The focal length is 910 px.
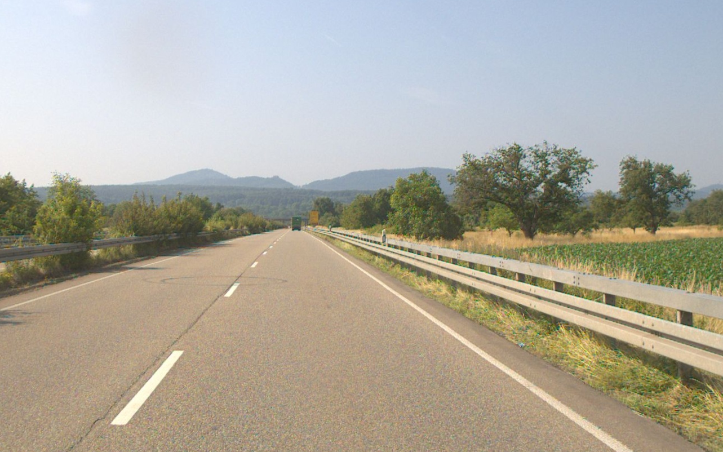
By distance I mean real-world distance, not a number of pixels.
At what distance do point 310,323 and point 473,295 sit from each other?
528 cm

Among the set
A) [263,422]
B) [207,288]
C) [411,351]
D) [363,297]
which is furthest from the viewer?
[207,288]

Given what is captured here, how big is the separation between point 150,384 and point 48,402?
1130 millimetres

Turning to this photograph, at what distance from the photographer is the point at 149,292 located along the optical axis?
19321 millimetres

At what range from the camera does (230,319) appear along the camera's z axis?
14341 millimetres

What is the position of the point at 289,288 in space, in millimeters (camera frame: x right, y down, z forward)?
(-1654, 1378, 20985)

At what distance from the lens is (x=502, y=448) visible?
634cm

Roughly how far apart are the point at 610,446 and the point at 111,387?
4519 mm

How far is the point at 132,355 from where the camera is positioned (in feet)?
34.1

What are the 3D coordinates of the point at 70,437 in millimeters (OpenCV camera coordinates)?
(-2091, 1445, 6440)

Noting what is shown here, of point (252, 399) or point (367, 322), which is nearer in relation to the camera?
point (252, 399)

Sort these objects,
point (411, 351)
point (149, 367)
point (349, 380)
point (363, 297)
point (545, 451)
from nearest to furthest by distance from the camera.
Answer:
point (545, 451), point (349, 380), point (149, 367), point (411, 351), point (363, 297)

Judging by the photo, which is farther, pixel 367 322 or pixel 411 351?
pixel 367 322

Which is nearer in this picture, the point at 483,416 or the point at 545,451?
the point at 545,451

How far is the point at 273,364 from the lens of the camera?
32.3ft

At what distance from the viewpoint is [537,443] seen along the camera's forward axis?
6.54m

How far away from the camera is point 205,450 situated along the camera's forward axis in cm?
616

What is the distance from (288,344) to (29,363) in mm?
3213

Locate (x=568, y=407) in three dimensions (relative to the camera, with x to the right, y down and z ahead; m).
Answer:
(1.76, 1.47, 7.84)

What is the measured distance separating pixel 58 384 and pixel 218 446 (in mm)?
2932

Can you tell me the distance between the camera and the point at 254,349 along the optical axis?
11097mm

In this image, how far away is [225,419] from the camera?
23.4 ft

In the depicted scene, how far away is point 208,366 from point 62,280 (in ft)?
47.7
